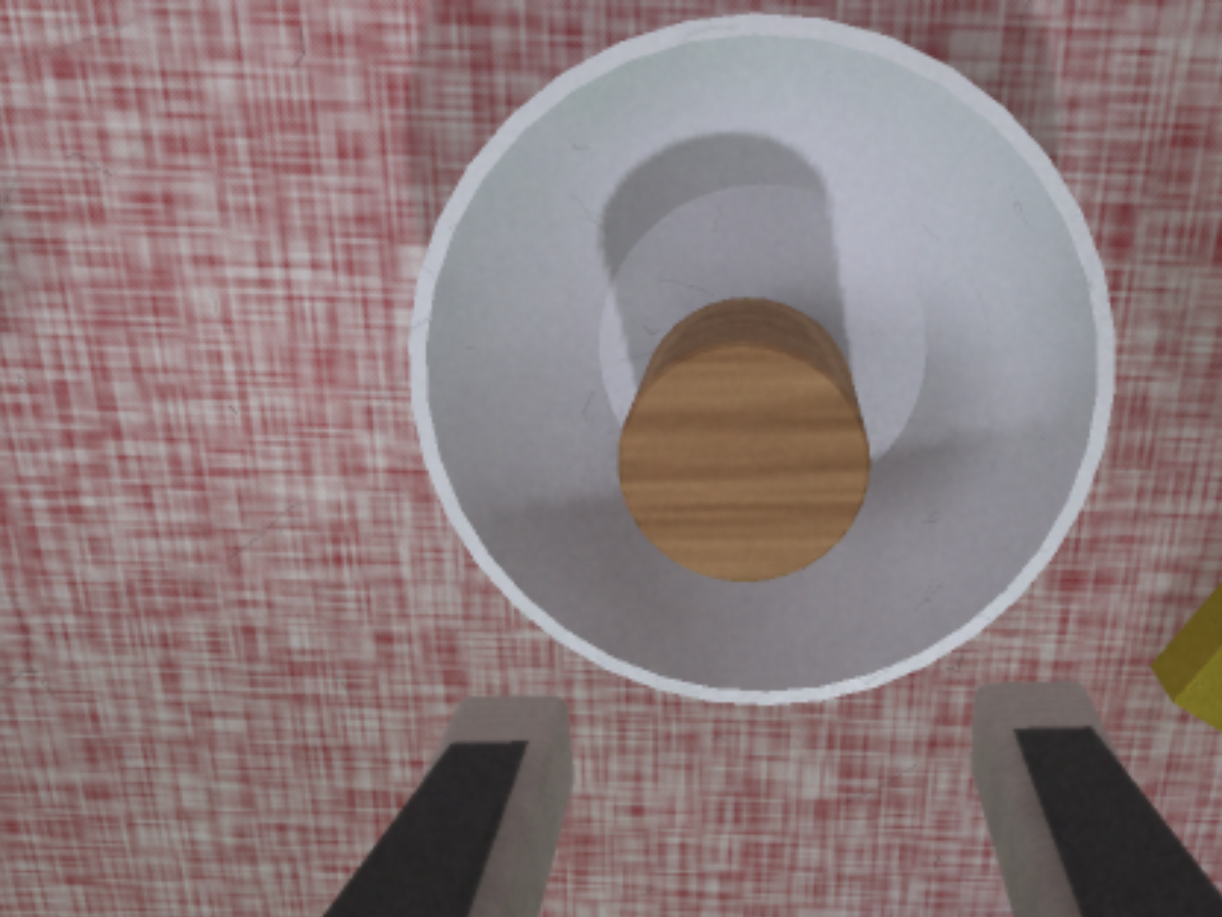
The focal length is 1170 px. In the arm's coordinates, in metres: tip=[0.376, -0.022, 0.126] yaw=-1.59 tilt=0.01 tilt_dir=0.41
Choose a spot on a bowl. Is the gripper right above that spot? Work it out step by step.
Bowl: pixel (812, 224)
Going straight down, the gripper lands at: (771, 451)
Gap right in the picture ≈ 0.008 m
Gap up in the picture ≈ 0.032 m
Picture right, in the arm's axes = (cos(yaw), sin(yaw)) = (cos(-1.59), sin(-1.59)) = (-0.019, -1.000)
Picture up, in the arm's axes = (-sin(yaw), cos(yaw)) = (1.000, -0.019)
Move = gap right * picture right + gap up * picture up = 0.008 * (-0.019, -1.000) + 0.032 * (1.000, -0.019) = (0.032, -0.009) m
Goal = tip + move = (0.376, -0.022) + (0.032, -0.009) = (0.408, -0.031) m
Length of the move = sqrt(0.032^2 + (-0.009)^2) = 0.033 m
Lined up (within 0.02 m)? 0.033 >= 0.02, so no
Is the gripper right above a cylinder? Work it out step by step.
Cylinder: pixel (744, 442)
Going straight down, the gripper lands at: (771, 451)
Gap right in the picture ≈ -0.005 m
Gap up in the picture ≈ 0.002 m
Picture right, in the arm's axes = (cos(yaw), sin(yaw)) = (cos(-1.59), sin(-1.59)) = (-0.019, -1.000)
Picture up, in the arm's axes = (-sin(yaw), cos(yaw)) = (1.000, -0.019)
Move = gap right * picture right + gap up * picture up = -0.005 * (-0.019, -1.000) + 0.002 * (1.000, -0.019) = (0.002, 0.005) m
Goal = tip + move = (0.376, -0.022) + (0.002, 0.005) = (0.378, -0.017) m
Length of the move = sqrt(0.002^2 + 0.005^2) = 0.005 m
Lined up (within 0.02 m)? 0.005 < 0.02, so yes
